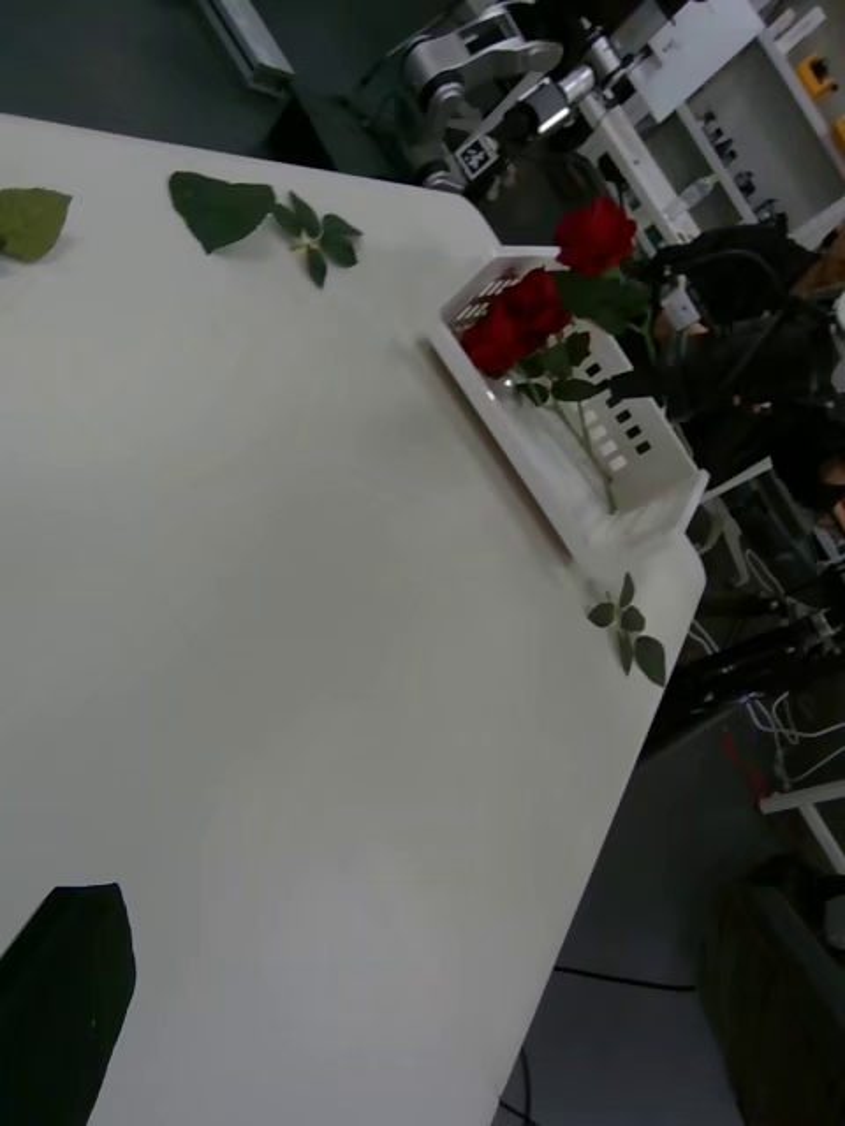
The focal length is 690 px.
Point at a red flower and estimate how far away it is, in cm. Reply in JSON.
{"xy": [608, 229], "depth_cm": 58.1}
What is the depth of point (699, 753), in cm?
263.7
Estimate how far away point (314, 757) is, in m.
0.43
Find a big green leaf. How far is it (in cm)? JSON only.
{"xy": [27, 224], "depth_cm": 43.4}
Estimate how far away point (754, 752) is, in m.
3.00
